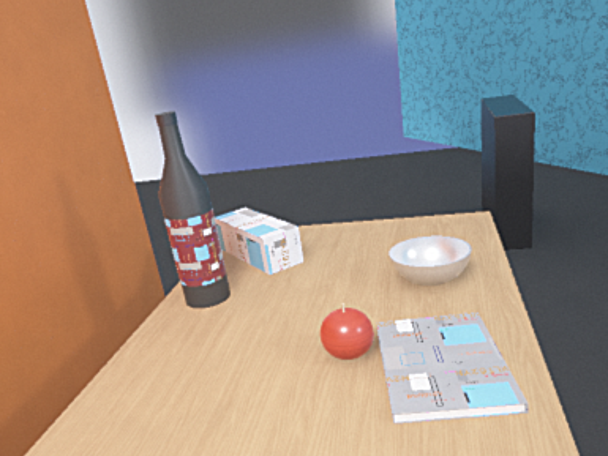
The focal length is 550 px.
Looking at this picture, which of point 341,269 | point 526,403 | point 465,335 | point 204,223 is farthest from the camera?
point 341,269

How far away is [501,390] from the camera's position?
0.557 metres

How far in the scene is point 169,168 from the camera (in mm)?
813

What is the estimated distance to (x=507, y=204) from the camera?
2.755m

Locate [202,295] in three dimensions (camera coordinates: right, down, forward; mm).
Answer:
(-160, 108, 860)

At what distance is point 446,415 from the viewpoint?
1.783 ft

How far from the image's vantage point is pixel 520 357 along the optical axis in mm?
627

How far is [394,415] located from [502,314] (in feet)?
0.818

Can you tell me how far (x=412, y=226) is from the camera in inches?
42.81

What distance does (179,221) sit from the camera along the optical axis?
0.821 meters

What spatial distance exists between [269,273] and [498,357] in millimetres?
448

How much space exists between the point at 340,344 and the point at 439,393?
129mm

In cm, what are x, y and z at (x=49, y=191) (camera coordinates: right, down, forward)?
(-44.4, -6.3, 95.3)

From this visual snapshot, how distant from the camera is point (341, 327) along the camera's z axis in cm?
64.2

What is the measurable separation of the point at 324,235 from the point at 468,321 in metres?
0.457

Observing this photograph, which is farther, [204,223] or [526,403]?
[204,223]

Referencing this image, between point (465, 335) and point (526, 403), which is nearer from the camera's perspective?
point (526, 403)
